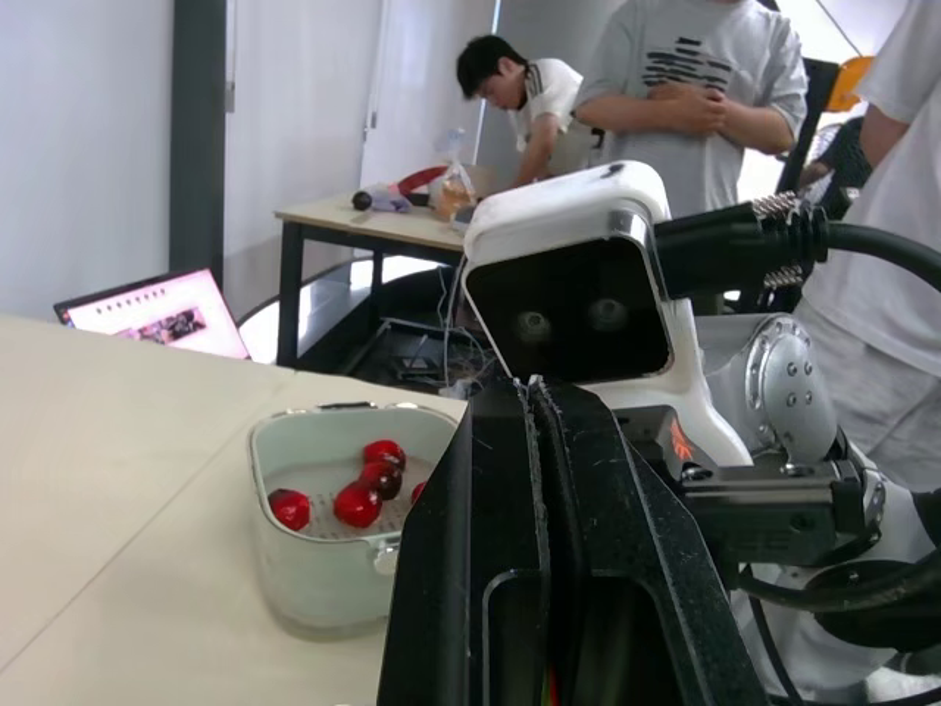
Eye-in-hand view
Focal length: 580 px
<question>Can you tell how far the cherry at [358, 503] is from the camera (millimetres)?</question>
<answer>370 millimetres</answer>
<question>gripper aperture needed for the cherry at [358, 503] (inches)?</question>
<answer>1.2 inches</answer>
